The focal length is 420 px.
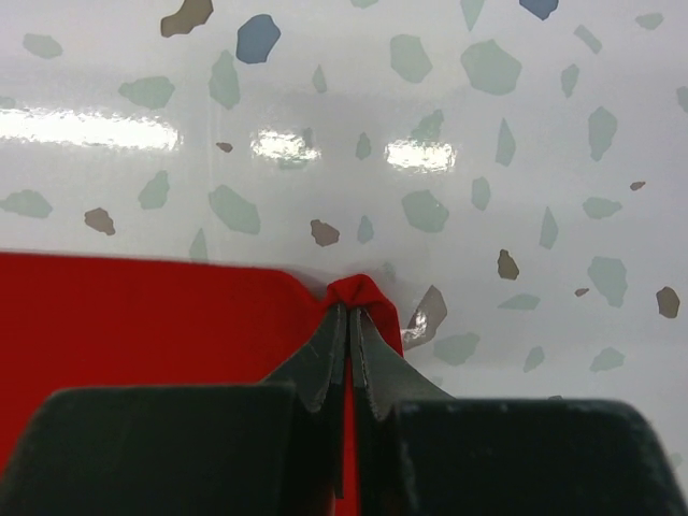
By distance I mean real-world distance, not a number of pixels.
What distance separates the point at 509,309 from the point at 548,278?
0.060ft

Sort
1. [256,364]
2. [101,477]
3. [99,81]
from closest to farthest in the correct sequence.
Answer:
1. [101,477]
2. [99,81]
3. [256,364]

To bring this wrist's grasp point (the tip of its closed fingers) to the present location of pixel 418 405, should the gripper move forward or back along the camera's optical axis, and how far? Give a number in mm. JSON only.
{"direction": "back", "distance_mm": 116}

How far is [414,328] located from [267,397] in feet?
0.433

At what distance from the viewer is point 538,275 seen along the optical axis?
0.156 meters

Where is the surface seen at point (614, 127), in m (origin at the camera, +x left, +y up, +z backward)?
(-0.089, 0.047, -0.142)

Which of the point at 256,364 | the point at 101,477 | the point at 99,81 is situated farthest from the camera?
the point at 256,364

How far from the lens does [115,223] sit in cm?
14.8

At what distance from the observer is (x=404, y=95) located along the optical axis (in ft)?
0.452

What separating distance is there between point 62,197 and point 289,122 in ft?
0.273

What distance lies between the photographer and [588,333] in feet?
0.536

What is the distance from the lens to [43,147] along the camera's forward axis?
0.140m

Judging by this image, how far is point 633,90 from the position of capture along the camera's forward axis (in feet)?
0.454

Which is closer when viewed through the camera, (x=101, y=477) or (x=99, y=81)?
(x=101, y=477)

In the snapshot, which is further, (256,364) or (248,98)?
(256,364)

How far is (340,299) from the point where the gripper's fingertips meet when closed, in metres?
0.007

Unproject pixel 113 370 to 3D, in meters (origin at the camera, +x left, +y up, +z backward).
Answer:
(0.092, -0.041, -0.161)

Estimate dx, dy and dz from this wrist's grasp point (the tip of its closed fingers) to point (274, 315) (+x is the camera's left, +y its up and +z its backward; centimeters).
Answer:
(2.8, -0.1, -0.9)

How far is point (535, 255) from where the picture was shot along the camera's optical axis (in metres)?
0.154

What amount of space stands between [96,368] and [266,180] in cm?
9.9

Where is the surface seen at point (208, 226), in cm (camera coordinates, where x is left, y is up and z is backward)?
(5.1, 1.4, -14.9)

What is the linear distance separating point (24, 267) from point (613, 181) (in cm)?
21.2

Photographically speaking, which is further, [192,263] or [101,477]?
[192,263]

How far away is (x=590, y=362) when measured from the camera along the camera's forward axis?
0.167m

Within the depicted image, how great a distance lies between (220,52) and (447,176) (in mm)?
84

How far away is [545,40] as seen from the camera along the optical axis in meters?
0.134

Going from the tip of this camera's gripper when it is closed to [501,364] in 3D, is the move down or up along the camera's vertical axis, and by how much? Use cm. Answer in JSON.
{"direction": "down", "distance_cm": 2.2}
